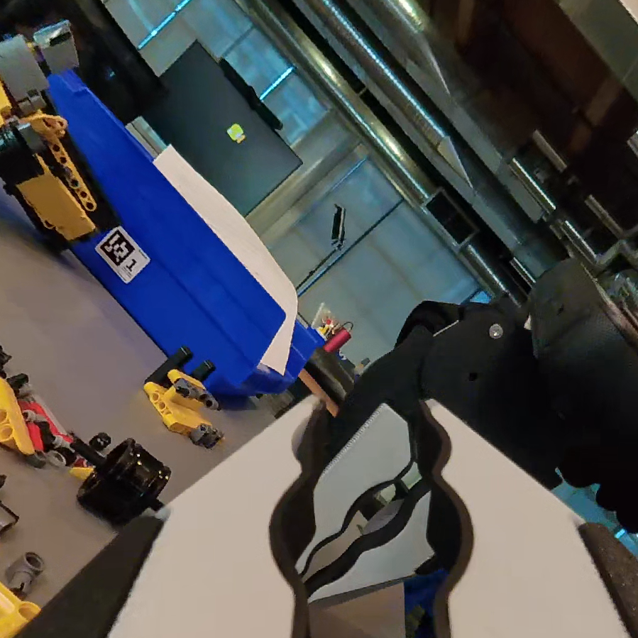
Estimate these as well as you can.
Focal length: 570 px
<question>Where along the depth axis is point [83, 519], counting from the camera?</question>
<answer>8.5 inches</answer>
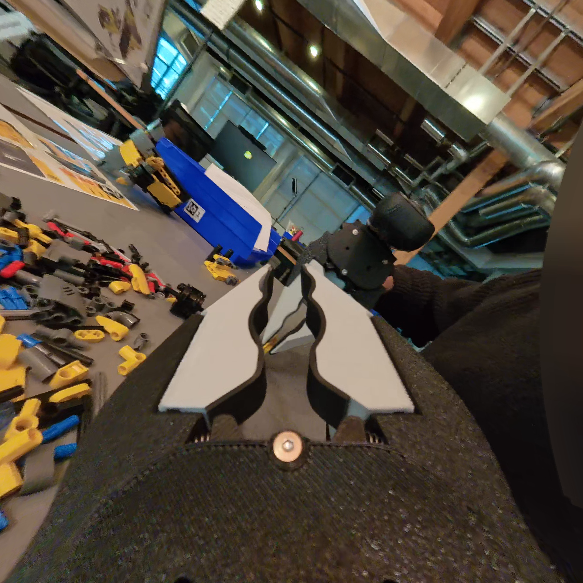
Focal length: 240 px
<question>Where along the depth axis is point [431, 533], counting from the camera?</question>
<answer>1.6 inches</answer>
